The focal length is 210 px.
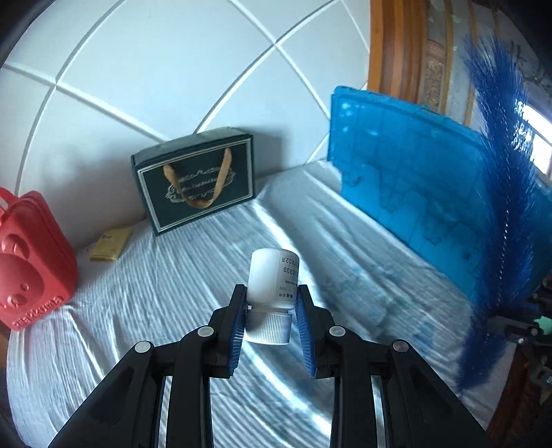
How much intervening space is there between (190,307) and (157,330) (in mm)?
74

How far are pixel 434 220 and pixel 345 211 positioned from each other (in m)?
0.26

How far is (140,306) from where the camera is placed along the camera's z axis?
0.33 meters

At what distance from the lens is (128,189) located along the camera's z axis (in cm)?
44.1

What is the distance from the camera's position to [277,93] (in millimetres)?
542

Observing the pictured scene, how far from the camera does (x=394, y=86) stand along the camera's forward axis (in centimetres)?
64.0

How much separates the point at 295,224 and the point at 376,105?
32.8 cm

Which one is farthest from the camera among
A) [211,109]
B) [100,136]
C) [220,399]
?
[211,109]

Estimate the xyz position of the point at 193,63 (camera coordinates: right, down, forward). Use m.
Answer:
(-0.187, -0.411, 0.357)

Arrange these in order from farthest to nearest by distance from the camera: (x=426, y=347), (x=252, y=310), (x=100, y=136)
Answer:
(x=100, y=136)
(x=426, y=347)
(x=252, y=310)

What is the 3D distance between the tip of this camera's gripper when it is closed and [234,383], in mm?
216

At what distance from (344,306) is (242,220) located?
1.011 ft

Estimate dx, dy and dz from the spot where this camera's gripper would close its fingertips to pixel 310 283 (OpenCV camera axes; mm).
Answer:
(70, 53, 244)

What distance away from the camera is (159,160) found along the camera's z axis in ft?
1.17

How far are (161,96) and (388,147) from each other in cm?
50.9

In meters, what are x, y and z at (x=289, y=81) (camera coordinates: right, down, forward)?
(0.056, -0.479, 0.533)

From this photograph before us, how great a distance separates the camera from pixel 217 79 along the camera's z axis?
1.380ft

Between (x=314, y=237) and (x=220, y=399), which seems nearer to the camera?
(x=220, y=399)

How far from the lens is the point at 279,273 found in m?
0.11

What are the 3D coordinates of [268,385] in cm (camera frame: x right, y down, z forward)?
(-0.5, 21.0, 24.4)

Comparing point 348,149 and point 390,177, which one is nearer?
point 390,177

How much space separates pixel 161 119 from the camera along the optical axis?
40.4 cm

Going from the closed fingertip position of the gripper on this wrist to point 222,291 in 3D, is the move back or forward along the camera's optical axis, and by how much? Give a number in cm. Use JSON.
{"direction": "forward", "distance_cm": 23.5}

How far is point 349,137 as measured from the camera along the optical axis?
0.42 metres

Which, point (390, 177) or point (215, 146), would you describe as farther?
point (215, 146)

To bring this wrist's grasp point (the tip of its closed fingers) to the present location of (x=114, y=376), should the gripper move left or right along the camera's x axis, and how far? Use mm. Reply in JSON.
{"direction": "left", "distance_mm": 53}

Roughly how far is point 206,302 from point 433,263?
0.49m
